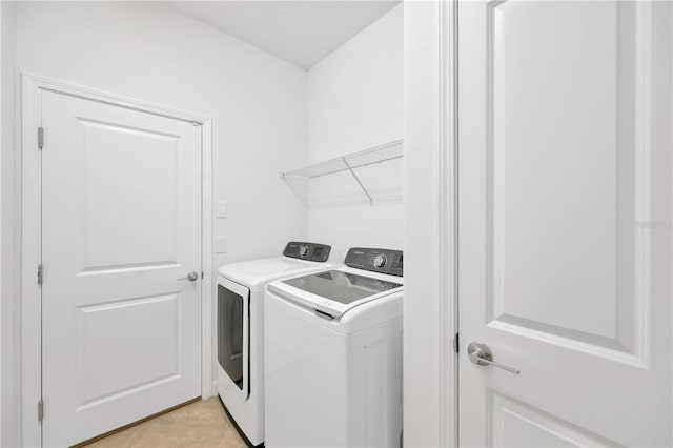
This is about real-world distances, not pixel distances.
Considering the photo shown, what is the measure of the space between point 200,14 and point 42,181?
1554 mm

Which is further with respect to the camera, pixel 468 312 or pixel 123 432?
pixel 123 432

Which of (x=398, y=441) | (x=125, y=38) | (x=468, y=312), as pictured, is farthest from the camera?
(x=125, y=38)

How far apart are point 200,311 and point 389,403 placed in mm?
1569

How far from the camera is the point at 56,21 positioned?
153cm

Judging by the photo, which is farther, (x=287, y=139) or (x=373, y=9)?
(x=287, y=139)

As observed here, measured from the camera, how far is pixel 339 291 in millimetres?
1292

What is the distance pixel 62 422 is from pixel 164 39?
254 cm

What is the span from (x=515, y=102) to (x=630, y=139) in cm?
28

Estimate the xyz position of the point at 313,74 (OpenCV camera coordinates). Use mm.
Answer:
(-226, -1495, 2625)

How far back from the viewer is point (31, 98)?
4.78 feet

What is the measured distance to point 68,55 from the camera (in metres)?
1.57

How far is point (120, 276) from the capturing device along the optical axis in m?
1.73

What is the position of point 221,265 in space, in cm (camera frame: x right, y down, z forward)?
(-93, 34, 213)

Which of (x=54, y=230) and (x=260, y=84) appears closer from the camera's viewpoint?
(x=54, y=230)

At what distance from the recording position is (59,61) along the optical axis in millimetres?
1545

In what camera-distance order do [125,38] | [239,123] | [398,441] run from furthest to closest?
[239,123] > [125,38] > [398,441]

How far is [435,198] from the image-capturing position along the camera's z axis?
927 mm

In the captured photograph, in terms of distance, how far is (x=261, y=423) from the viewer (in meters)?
1.50

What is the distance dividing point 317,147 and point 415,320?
1999mm

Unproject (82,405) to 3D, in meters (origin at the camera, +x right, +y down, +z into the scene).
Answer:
(-1.55, 1.10, 1.60)

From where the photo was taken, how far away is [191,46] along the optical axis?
2014 mm

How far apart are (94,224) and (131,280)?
419 millimetres
